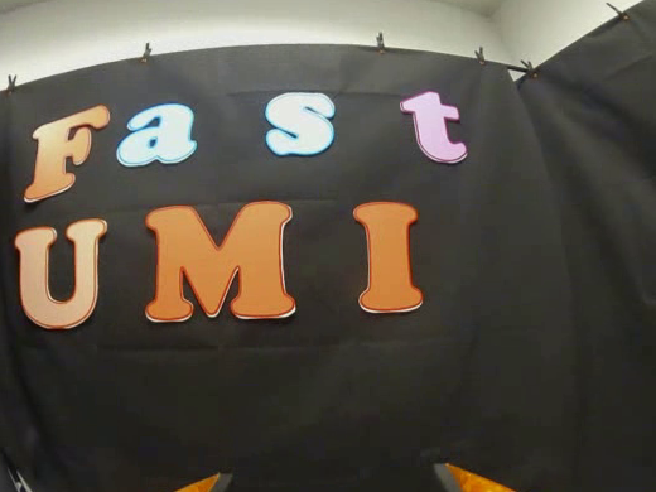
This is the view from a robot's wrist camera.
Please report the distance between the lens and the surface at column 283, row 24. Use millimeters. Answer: about 2372 millimetres
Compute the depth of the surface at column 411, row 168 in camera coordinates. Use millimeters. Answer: about 1246 millimetres
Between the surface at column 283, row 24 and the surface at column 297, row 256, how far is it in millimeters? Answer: about 2177 millimetres
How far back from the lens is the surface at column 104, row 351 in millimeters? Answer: about 968 millimetres
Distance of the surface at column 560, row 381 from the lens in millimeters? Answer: about 1006 millimetres
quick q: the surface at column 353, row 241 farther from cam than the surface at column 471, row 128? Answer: nope
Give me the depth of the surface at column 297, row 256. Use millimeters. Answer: about 1091 millimetres
